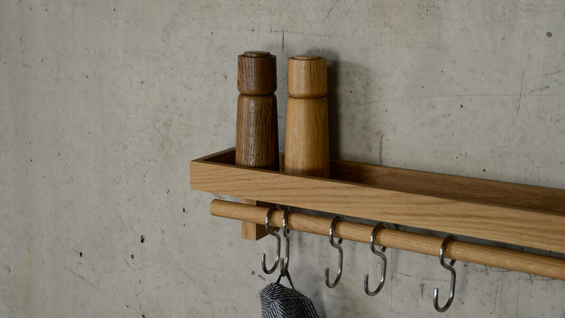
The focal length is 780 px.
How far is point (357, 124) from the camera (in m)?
1.064
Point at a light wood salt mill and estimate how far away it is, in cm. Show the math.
Position in the image: (307, 117)
Edges: (307, 54), (307, 174)
Span in pixels = 174 - 54 = 120 px
Real span ~ 15.5 cm
Depth = focal length * real span / span in pixels = 780 * 15.5 / 120 = 100.8 cm
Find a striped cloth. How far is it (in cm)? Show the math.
Position in the image: (285, 303)
Edges: (259, 295), (317, 313)
Span in pixels = sqrt((317 - 259)**2 + (313 - 295)**2) = 61 px
Real span ~ 8.5 cm
Depth = focal length * real span / span in pixels = 780 * 8.5 / 61 = 108.7 cm
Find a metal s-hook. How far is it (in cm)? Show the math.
Position in the image: (452, 275)
Edges: (443, 312), (448, 235)
Span in pixels = sqrt((448 - 443)**2 + (312 - 235)**2) = 77 px
Real span ~ 9.2 cm
Depth = focal length * real span / span in pixels = 780 * 9.2 / 77 = 93.2 cm
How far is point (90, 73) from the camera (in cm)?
129.5
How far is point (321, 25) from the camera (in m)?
1.064
